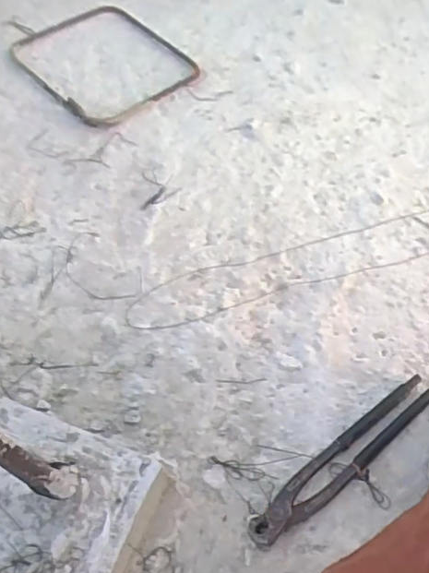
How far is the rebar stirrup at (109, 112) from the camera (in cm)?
79.7
